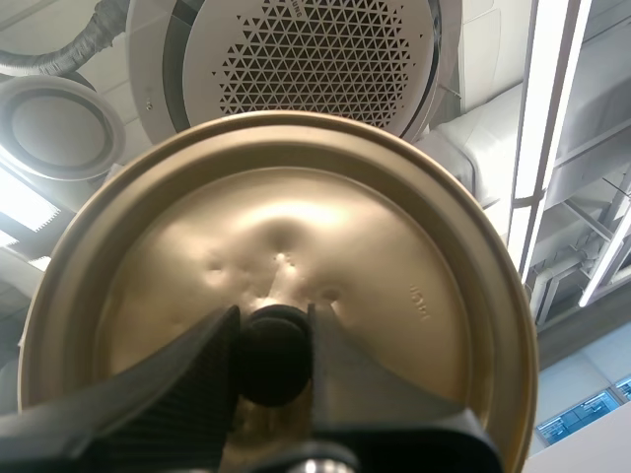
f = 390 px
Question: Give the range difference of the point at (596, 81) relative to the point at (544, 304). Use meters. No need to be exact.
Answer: -2.5 metres

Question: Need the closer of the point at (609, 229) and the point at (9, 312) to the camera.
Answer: the point at (9, 312)

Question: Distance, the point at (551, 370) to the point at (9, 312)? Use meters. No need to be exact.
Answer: 5.3 metres

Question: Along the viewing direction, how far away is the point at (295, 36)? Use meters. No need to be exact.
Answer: 0.9 metres

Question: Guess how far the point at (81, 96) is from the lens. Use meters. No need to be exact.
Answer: 0.9 metres

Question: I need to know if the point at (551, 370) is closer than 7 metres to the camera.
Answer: yes

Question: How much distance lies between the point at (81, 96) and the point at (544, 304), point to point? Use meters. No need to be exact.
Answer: 4.8 metres

